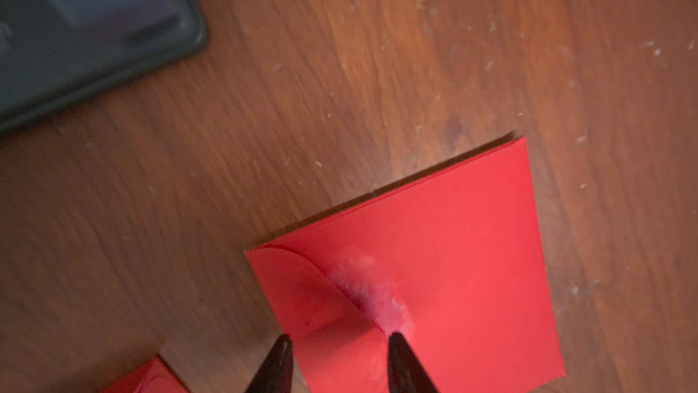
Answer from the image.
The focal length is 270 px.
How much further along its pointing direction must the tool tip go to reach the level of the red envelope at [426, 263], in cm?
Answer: 2.1
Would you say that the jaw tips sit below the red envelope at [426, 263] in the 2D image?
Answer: yes
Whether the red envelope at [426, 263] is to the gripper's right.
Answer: yes
